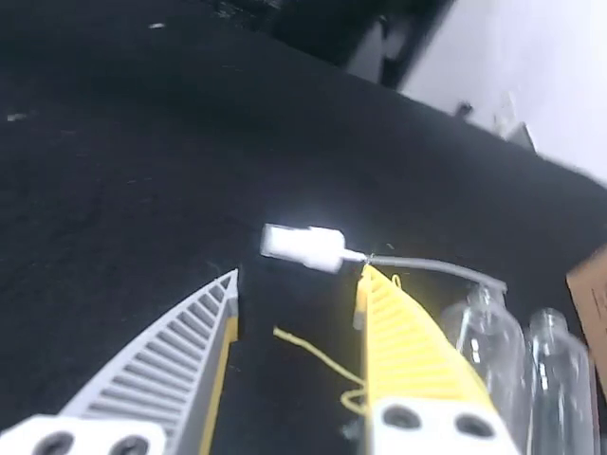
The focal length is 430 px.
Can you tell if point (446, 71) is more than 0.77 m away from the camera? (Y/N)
Y

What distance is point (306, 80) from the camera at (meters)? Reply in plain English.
The camera is separated from point (306, 80) by 0.368 m.

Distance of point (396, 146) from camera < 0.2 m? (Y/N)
N

